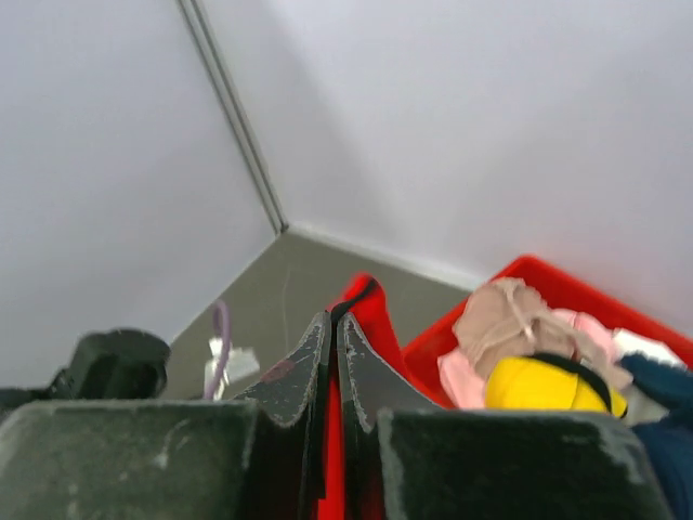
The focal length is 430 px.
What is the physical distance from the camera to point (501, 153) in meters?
0.579

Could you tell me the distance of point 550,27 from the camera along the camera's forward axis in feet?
1.480

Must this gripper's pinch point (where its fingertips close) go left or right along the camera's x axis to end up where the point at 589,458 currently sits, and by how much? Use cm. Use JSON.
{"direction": "right", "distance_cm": 2.2}

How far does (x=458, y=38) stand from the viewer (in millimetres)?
512

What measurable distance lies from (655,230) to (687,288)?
101 millimetres

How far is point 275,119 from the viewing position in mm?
794

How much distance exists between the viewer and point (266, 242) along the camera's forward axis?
0.995 meters

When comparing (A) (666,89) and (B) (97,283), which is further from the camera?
(B) (97,283)

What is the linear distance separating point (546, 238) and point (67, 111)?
72.7cm

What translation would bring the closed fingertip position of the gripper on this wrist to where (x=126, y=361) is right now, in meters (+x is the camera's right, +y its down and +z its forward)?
(-0.176, 0.059, 0.194)

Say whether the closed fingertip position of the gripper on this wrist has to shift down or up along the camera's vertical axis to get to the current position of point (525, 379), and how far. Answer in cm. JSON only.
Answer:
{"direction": "down", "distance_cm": 12.0}

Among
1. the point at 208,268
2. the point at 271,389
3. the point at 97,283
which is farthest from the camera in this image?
the point at 208,268

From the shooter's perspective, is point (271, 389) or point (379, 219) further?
point (379, 219)

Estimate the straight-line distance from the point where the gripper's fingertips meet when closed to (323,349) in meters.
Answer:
0.042

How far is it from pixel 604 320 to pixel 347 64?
1.716ft

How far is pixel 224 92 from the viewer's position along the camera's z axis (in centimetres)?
78.7

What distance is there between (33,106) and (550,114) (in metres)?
0.682

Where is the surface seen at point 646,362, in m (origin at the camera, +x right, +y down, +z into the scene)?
(0.368, 0.121, 0.514)

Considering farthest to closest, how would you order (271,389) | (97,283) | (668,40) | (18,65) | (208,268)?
(208,268)
(97,283)
(18,65)
(668,40)
(271,389)

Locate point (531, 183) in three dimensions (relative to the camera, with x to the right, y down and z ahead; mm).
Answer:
(255, -110, 583)

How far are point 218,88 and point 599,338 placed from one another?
2.437 feet

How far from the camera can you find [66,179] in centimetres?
63.2

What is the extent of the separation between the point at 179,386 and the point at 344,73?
58.2 cm

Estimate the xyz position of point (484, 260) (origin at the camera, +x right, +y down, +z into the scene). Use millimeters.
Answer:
(238, -5, 729)

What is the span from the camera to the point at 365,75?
61.9 centimetres

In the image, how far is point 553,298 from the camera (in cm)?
65.2

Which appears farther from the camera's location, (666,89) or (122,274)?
(122,274)
